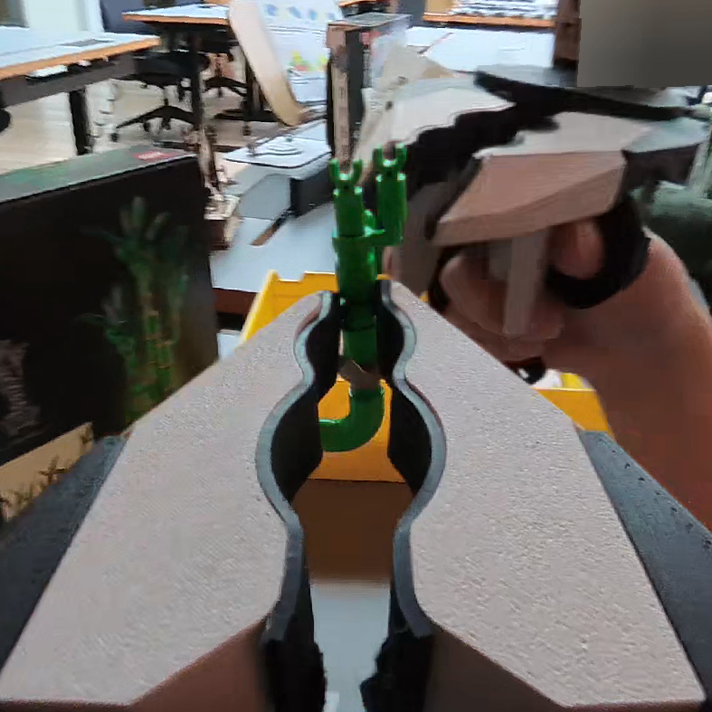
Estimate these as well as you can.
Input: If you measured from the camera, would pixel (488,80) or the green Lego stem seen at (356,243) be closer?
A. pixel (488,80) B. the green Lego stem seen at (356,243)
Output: B
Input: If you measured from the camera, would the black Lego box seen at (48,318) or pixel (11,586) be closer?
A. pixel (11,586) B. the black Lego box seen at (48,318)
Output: A
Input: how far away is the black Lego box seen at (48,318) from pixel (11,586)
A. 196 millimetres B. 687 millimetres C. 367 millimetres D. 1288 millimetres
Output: C
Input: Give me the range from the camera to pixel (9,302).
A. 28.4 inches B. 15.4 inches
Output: B
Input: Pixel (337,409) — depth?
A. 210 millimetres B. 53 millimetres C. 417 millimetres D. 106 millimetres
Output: C
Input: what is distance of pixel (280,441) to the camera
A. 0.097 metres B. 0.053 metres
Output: A
